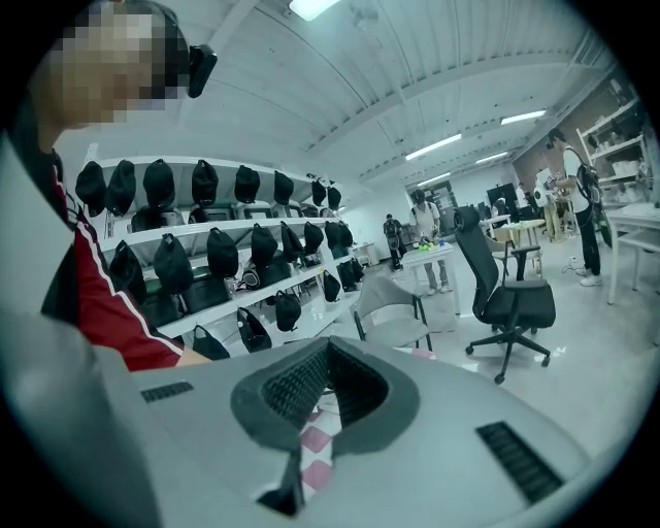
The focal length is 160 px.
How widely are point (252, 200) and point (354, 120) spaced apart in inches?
79.83

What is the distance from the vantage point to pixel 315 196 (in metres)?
1.37

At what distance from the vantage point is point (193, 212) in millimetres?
752

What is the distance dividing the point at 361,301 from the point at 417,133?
3385mm

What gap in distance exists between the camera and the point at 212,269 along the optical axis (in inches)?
25.22

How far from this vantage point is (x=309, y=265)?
5.826ft

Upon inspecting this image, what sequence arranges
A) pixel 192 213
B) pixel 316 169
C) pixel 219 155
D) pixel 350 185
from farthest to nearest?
pixel 350 185
pixel 316 169
pixel 219 155
pixel 192 213

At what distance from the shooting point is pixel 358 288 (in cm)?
176.3

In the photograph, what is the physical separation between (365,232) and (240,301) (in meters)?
4.69

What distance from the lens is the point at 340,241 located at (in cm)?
151.5

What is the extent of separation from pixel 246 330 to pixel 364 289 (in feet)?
3.16

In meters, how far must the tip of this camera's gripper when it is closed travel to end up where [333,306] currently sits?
1.42

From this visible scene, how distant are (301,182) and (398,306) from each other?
80.71 inches

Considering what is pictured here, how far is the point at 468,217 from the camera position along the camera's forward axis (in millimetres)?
820

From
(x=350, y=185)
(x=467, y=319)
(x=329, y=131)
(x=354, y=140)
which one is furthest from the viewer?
(x=350, y=185)

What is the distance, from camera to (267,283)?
1.00m

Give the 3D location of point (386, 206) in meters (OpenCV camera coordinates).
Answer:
(1.759, -1.662, 4.450)

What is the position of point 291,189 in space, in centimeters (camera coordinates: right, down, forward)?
(-27.2, -52.7, 106.5)

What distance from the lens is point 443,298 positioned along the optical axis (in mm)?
1942

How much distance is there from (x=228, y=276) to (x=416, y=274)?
2493mm

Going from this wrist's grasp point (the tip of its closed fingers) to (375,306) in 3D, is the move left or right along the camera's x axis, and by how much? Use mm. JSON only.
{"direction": "right", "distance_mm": 411}

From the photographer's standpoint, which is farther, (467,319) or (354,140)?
(354,140)

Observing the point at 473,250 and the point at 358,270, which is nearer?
the point at 473,250

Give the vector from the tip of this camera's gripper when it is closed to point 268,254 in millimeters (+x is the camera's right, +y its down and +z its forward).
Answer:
(-327, -92, 730)

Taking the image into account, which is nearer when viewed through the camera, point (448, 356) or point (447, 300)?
point (448, 356)

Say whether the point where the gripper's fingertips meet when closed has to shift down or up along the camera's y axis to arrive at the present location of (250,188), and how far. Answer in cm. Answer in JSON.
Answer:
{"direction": "up", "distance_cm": 48.8}

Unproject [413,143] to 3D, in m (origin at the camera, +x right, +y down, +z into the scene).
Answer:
(1.853, -2.576, 2.691)
